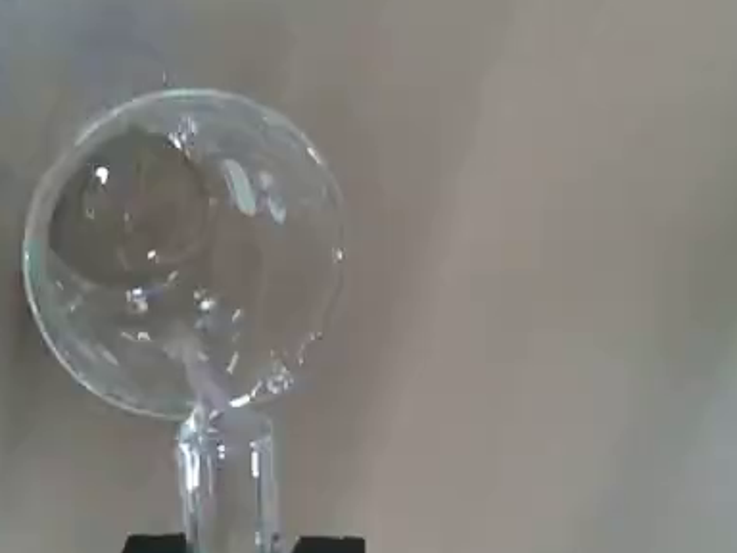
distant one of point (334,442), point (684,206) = point (684,206)
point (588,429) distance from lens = 14.8 inches
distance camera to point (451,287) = 12.6 inches
